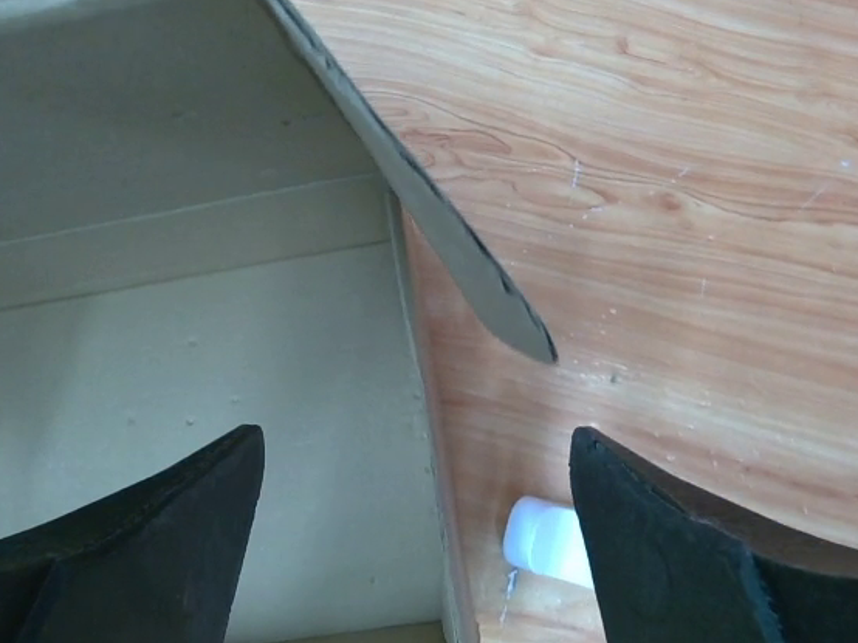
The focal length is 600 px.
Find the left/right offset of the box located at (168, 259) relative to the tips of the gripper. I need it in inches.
Should be 5 inches to the left.

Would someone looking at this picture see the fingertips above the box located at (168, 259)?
No.

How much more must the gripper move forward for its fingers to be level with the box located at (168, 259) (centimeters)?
14 centimeters from the fingertips.

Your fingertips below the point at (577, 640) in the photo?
No.

